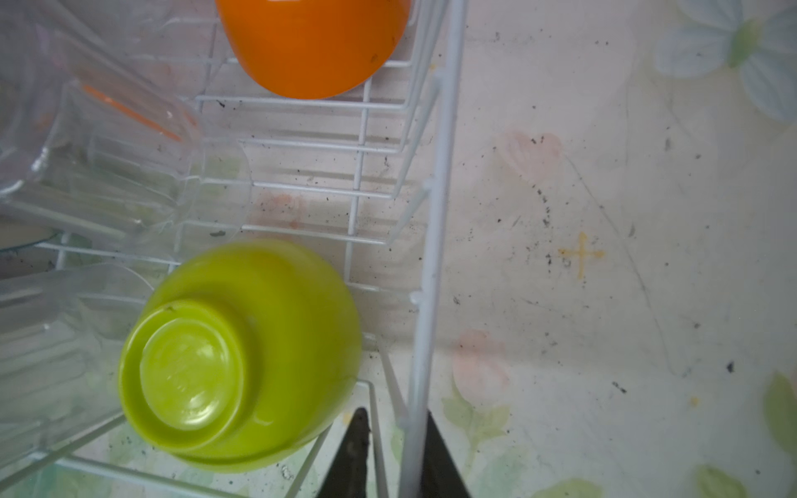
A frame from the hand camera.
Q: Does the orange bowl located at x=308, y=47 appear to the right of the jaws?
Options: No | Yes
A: No
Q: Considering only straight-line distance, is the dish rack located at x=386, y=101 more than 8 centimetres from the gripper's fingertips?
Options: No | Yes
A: Yes
